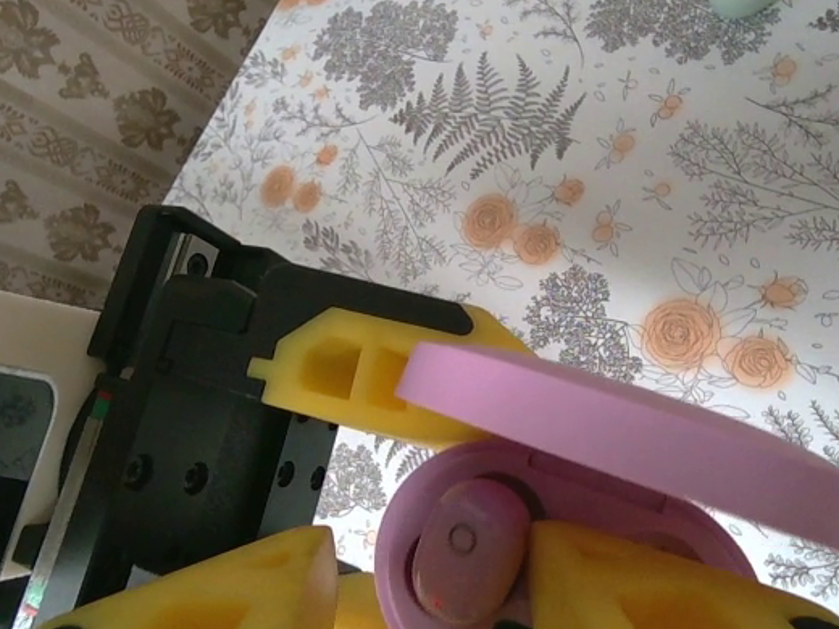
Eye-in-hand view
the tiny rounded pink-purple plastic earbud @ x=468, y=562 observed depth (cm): 9
